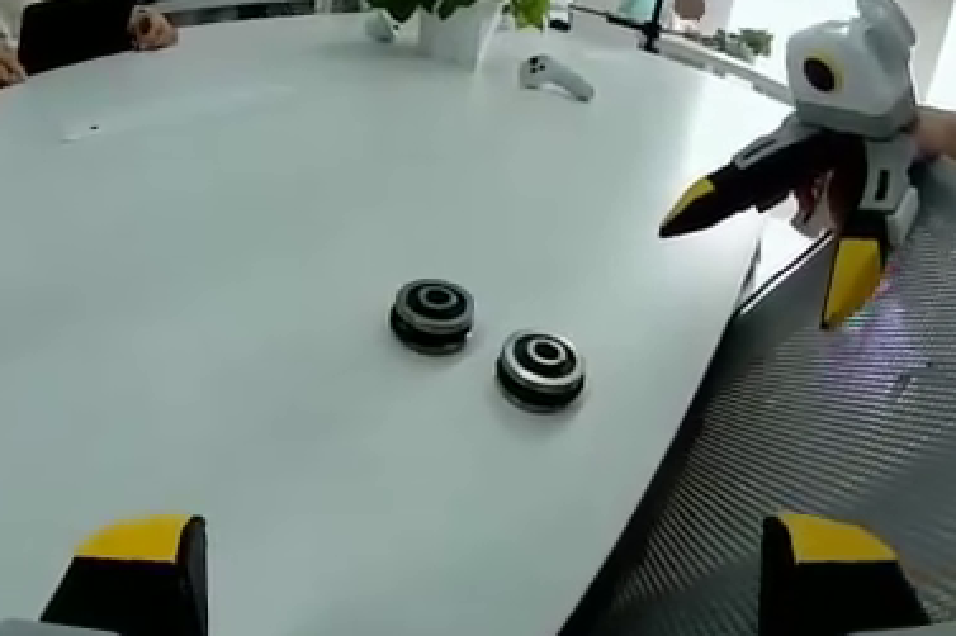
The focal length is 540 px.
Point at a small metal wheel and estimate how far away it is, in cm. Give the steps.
Pixel: (541, 366)
Opposite edges: (497, 365), (585, 378)
Apparent size = √((585 − 497)² + (378 − 365)²) = 89 px
Real size ≈ 4.3 cm
Depth = focal length × real size / apparent size = 540 × 4.3 / 89 = 26.1 cm
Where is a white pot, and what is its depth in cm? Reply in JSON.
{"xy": [455, 41], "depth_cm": 88.2}
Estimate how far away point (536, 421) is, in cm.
24.5
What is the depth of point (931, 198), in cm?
24.8
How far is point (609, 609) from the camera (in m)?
0.19
